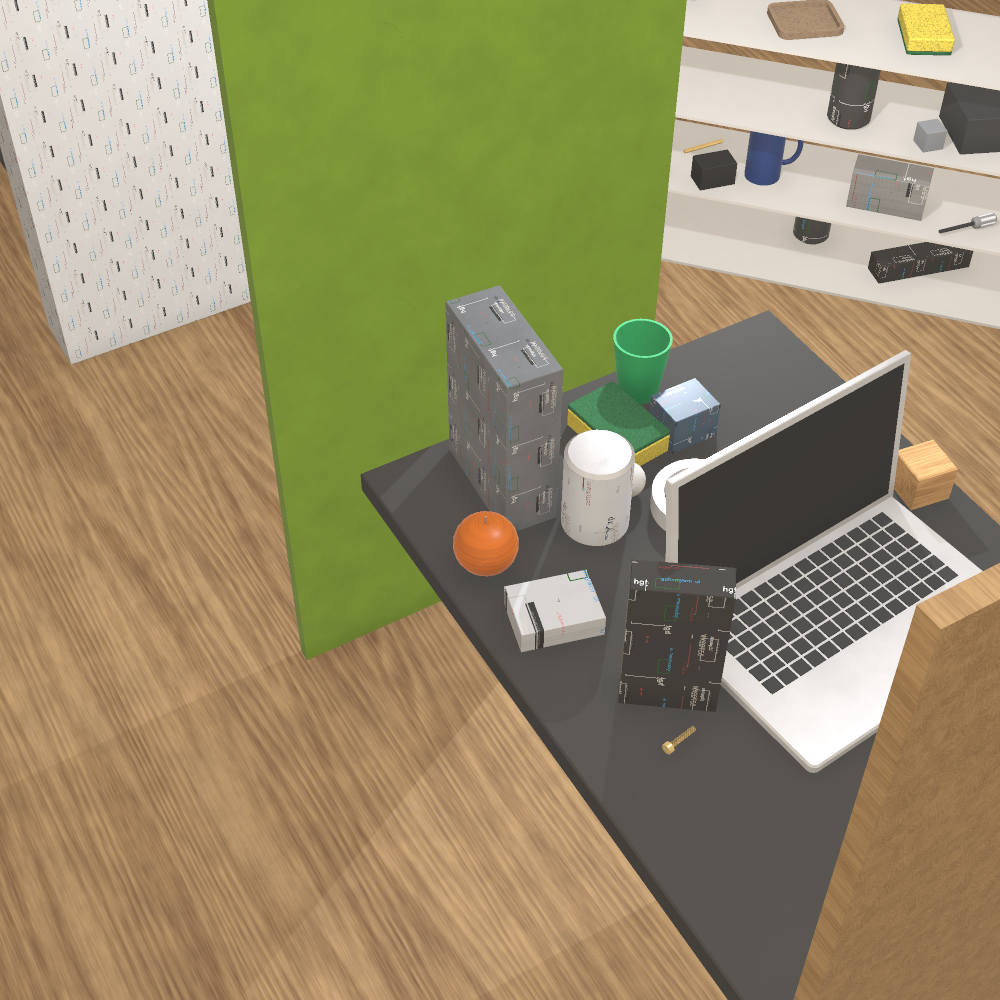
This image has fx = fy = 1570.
Which is nearer to the camera, would you say: the box @ <503, 407> or the spot at <246, 489>?
=> The box @ <503, 407>
I'm trying to figure out if the laptop @ <815, 562> or the spot at <963, 434> is closer to the camera. Which?
=> The laptop @ <815, 562>
depth from camera for the spot at <232, 954>
=> 2.03 metres
Is the spot at <168, 425> farther from the camera than the cube @ <924, 475>, or is it the other way around?
=> The spot at <168, 425>
What distance is the spot at <486, 575> from the camera at?
=> 1.64 metres
